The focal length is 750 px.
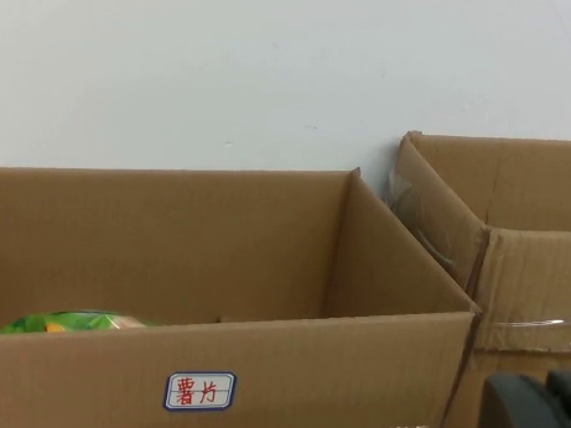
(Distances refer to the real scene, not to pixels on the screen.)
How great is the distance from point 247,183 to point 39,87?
17.0 cm

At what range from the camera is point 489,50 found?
61.6cm

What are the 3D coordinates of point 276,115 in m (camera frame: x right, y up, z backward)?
(-0.007, 0.078, -0.595)

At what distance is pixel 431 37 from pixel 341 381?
29.9 cm

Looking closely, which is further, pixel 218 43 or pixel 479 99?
pixel 479 99

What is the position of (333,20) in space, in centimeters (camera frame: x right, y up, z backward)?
(3.6, 14.6, -57.1)

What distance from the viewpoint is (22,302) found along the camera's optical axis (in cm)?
57.9

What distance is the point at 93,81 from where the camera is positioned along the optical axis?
0.546m

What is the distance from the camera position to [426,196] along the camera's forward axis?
1.834ft

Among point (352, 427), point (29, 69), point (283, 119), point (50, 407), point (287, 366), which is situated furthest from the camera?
point (283, 119)

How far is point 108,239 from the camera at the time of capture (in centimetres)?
57.5

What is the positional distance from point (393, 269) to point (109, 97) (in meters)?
0.244

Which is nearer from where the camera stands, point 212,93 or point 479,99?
point 212,93

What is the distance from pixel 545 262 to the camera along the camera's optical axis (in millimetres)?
479

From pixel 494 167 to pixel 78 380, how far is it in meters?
0.404

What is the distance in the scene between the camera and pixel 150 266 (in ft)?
1.957

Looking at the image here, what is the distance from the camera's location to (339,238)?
632 millimetres

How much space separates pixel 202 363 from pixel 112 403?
5.2cm

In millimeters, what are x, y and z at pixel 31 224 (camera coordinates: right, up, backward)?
(-190, -8, -551)

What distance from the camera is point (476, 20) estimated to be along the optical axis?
23.67 inches

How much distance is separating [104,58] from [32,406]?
0.882 ft

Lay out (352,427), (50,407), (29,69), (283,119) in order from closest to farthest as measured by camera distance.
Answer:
(50,407) < (352,427) < (29,69) < (283,119)

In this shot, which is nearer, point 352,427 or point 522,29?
point 352,427
